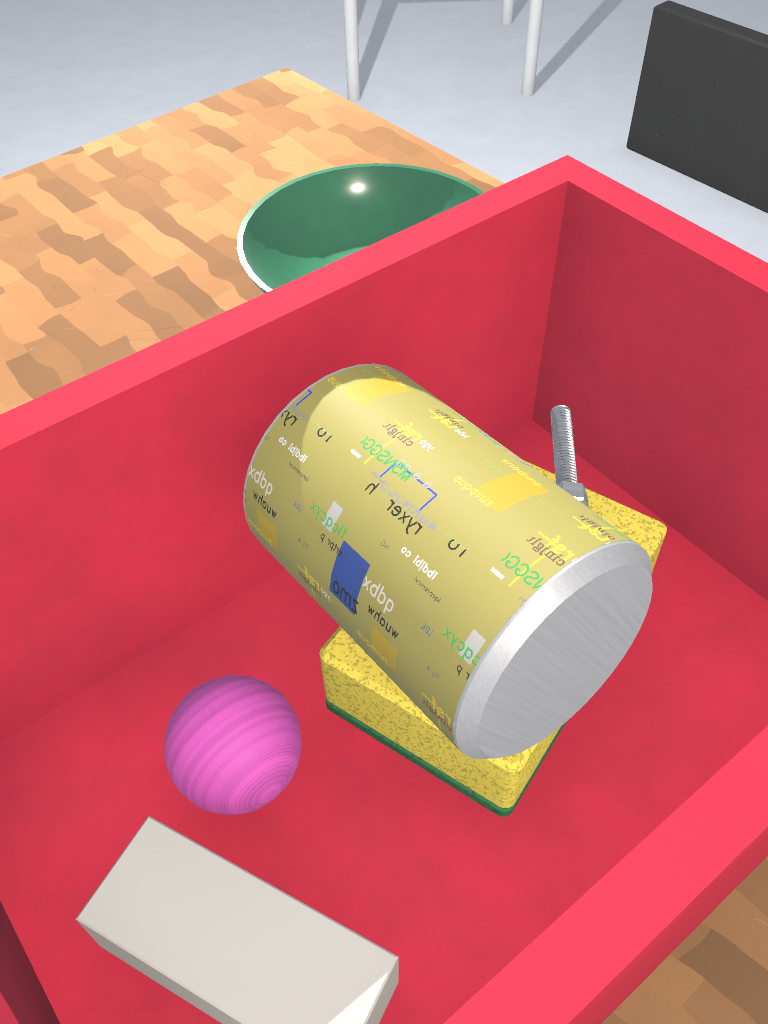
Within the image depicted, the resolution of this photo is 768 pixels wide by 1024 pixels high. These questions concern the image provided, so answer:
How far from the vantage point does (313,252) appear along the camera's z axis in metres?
0.49

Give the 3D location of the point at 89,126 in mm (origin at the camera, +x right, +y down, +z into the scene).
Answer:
(-624, -817, 1916)

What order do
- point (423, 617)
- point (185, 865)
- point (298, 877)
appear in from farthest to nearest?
point (298, 877), point (185, 865), point (423, 617)

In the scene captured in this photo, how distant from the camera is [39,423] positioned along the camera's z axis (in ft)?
0.80

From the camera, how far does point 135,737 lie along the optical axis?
1.023 ft

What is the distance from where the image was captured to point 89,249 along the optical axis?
1.668 feet

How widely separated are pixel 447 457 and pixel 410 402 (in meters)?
0.03

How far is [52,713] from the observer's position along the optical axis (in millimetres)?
318

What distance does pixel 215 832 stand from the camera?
0.951 feet

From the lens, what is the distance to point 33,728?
315mm

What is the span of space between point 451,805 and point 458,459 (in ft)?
0.39

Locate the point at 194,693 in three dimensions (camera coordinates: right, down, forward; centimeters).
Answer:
(-5.9, 5.6, 28.1)

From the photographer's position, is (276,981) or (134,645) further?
(134,645)

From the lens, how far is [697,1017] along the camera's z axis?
0.26m

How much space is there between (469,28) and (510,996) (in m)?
2.42

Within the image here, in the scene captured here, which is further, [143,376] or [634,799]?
[634,799]

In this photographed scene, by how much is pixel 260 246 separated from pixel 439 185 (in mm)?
105
